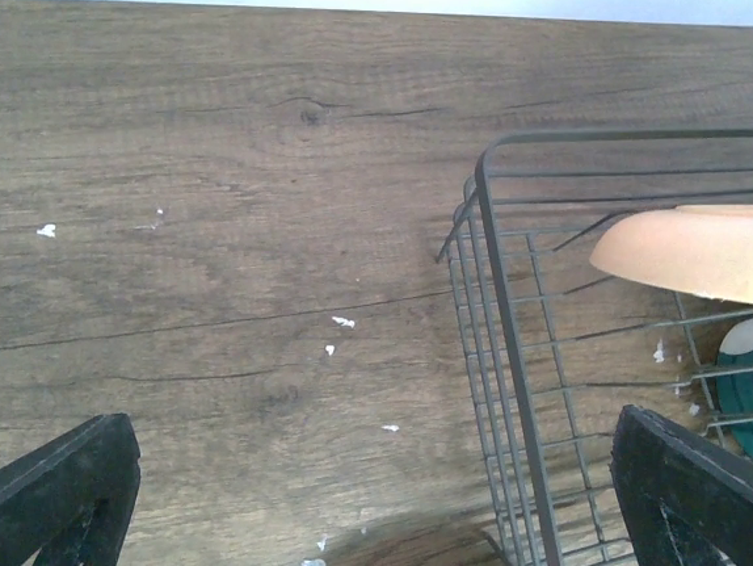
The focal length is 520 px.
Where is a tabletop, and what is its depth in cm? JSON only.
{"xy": [209, 198], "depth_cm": 32.8}
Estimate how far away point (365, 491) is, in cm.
30.2
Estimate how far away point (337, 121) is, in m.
0.365
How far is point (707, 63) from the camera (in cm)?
46.7
